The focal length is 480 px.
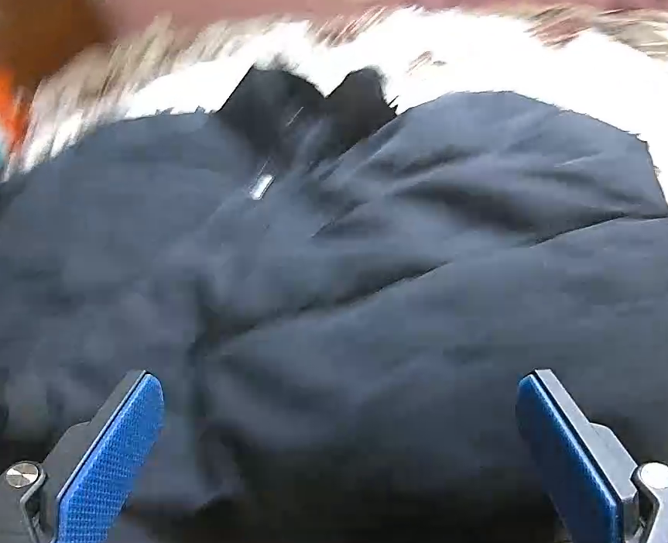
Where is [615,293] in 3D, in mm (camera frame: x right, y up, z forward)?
(120, -11, 178)

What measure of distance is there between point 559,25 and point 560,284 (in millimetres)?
869

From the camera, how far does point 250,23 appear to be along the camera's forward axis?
1.069 meters

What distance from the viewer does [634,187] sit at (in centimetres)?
21.9

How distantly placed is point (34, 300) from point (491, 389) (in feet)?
1.023

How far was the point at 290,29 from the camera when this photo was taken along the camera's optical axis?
990 mm

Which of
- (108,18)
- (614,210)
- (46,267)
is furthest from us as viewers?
(108,18)

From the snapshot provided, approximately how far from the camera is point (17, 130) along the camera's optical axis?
93.2 centimetres

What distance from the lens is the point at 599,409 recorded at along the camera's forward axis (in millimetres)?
150

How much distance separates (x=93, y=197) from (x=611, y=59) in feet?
2.365

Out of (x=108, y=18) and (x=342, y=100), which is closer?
(x=342, y=100)

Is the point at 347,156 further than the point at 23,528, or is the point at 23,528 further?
the point at 347,156

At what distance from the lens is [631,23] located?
0.740 meters

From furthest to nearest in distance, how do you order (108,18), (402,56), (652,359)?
(108,18) → (402,56) → (652,359)

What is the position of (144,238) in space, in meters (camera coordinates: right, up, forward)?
(-0.151, 0.025, 0.359)

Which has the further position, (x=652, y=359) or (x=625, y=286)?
(x=625, y=286)

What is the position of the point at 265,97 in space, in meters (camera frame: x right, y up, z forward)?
(-0.076, 0.190, 0.499)

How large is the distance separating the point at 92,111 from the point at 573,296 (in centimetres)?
116.0

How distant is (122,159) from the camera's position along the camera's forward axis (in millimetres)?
441

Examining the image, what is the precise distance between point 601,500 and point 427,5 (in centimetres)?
127.0

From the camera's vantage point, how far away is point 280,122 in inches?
19.57

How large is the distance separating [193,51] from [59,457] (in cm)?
119.6

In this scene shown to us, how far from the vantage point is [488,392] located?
17.2 cm
